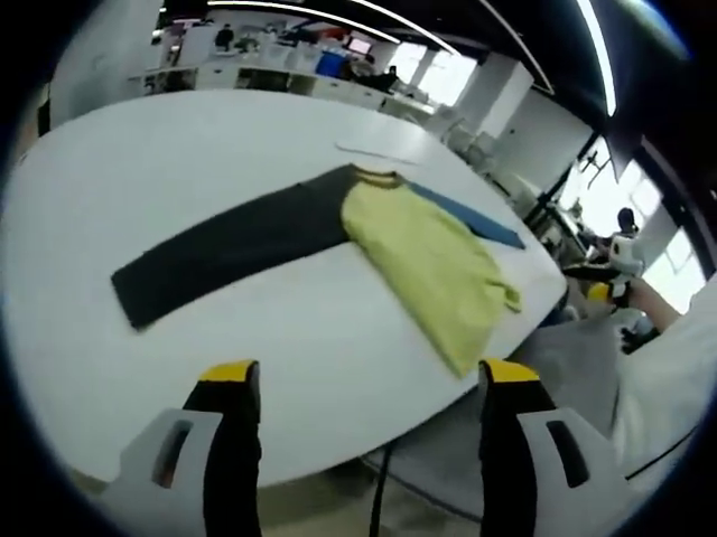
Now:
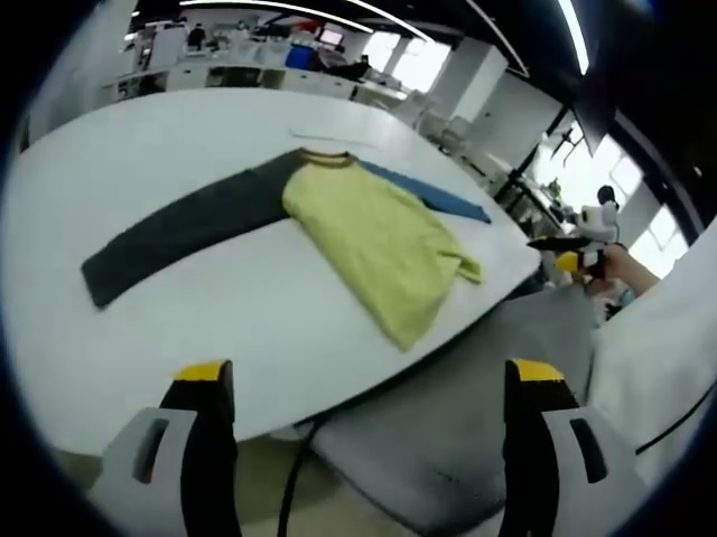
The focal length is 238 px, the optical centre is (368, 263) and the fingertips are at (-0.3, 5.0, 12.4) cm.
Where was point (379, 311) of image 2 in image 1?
[438, 339]
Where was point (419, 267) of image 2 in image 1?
[471, 296]
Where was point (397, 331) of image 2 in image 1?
[454, 359]
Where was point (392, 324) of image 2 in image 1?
[450, 351]
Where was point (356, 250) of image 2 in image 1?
[415, 275]
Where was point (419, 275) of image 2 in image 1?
[472, 304]
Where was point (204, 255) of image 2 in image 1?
[261, 277]
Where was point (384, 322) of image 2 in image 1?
[443, 350]
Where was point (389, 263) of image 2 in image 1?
[445, 291]
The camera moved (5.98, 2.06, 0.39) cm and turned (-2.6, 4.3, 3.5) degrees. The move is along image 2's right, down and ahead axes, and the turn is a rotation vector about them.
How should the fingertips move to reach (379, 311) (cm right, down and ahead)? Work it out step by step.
Same point in image 1: (438, 339)
Lens distortion: too large to triangulate
Depth: about 27.4 cm
Right of the camera = (x - centre x) * depth / focal length = (379 - 368) * 27.4 / 238 = 1.3 cm
Down from the camera = (y - centre y) * depth / focal length = (311 - 263) * 27.4 / 238 = 5.5 cm
Offset = (right, down, depth) - fingertips = (1.3, 5.5, 27.4) - (-0.3, 5.0, 12.4) = (1.6, 0.5, 15.0) cm
Between the fingers? no
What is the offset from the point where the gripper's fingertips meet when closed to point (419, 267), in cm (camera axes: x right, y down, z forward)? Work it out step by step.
Same point in image 1: (471, 296)
Lens distortion: too large to triangulate
Depth: about 36.1 cm
Right of the camera = (x - centre x) * depth / focal length = (419 - 368) * 36.1 / 238 = 7.7 cm
Down from the camera = (y - centre y) * depth / focal length = (267 - 263) * 36.1 / 238 = 0.6 cm
Offset = (right, down, depth) - fingertips = (7.7, 0.6, 36.1) - (-0.3, 5.0, 12.4) = (8.0, -4.4, 23.7) cm
Between the fingers? no
